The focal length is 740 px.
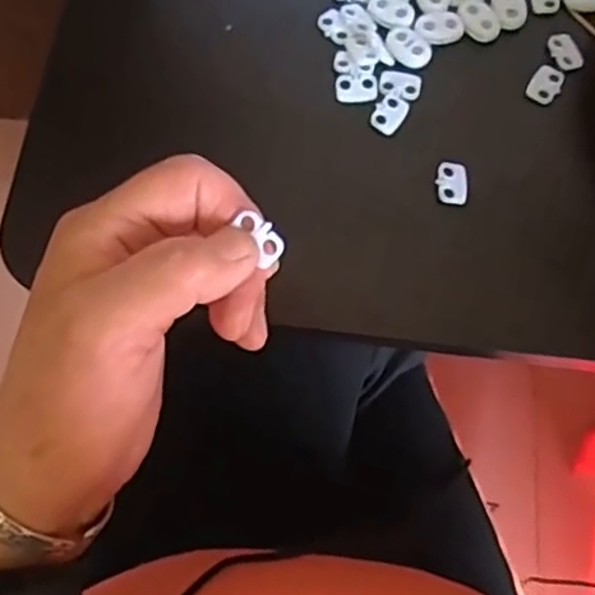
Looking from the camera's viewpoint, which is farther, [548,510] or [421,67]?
[548,510]

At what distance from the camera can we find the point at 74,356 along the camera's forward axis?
0.663 feet

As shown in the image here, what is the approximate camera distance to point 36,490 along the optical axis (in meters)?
0.222

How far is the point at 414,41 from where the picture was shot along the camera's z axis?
336mm

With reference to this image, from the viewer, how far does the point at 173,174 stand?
0.230 m

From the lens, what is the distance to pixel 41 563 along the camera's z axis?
0.233m

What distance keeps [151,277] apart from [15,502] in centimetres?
8.1

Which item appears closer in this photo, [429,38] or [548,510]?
[429,38]

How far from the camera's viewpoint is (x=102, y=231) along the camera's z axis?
0.222 meters

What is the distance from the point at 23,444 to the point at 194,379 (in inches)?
8.63

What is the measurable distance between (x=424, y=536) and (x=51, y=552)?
291mm

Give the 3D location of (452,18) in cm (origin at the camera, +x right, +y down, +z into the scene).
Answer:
(7.2, -12.9, 34.0)

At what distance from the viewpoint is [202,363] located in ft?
1.417

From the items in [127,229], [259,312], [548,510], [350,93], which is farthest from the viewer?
[548,510]

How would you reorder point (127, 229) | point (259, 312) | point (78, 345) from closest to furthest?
point (78, 345) → point (127, 229) → point (259, 312)

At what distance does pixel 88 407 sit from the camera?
208mm

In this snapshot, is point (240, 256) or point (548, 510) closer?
point (240, 256)

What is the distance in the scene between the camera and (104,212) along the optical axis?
22.5 cm

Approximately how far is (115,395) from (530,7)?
267mm

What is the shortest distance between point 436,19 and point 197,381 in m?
0.235

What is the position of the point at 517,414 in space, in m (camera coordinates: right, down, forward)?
(0.293, 0.155, 1.001)

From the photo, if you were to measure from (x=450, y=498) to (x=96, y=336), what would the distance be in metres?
0.343

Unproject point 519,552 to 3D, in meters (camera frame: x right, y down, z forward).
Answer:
(0.293, 0.337, 1.001)
